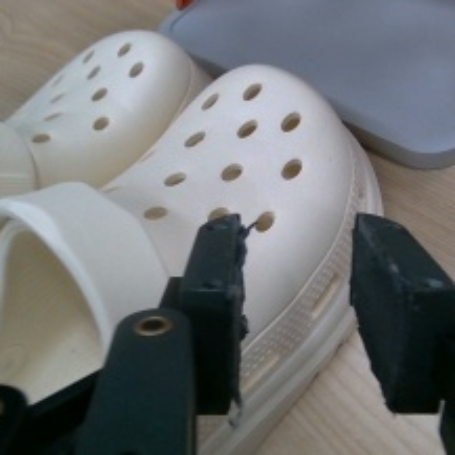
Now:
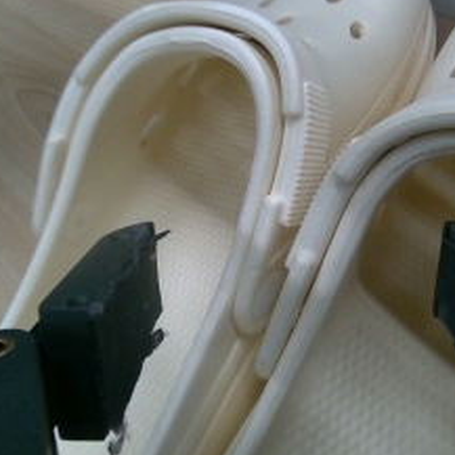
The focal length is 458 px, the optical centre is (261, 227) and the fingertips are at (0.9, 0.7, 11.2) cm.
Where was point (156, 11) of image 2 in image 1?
out of view
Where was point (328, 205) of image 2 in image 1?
out of view
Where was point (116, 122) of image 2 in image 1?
out of view
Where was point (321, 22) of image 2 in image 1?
[79, 116]
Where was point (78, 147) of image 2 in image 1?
out of view
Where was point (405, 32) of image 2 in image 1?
[153, 120]
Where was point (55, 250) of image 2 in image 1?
out of view
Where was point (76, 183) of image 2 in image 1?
out of view
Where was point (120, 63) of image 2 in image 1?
out of view
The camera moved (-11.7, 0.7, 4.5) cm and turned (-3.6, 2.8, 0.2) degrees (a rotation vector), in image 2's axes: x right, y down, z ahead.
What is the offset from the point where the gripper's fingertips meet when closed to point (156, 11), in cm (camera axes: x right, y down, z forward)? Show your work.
Match in image 1: out of view, so can't triangulate
Estimated depth ≈ 12.8 cm
Right of the camera = (x - centre x) × depth / focal length = (156 - 261) × 12.8 / 458 = -2.9 cm
Down from the camera = (y - centre y) × depth / focal length = (11 - 227) × 12.8 / 458 = -6.0 cm
Offset = (right, down, depth) - fingertips = (-2.9, -6.0, 12.8) - (0.9, 0.7, 11.2) = (-3.8, -6.7, 1.6) cm
Would the fingertips close on that exact spot? no
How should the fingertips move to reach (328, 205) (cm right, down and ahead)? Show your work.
Match in image 1: out of view, so can't triangulate
Estimated depth ≈ 10.3 cm
Right of the camera = (x - centre x) × depth / focal length = (328 - 261) × 10.3 / 458 = 1.5 cm
Down from the camera = (y - centre y) × depth / focal length = (205 - 227) × 10.3 / 458 = -0.5 cm
Offset = (right, down, depth) - fingertips = (1.5, -0.5, 10.3) - (0.9, 0.7, 11.2) = (0.6, -1.2, -0.9) cm
Would the fingertips close on that exact spot? maybe
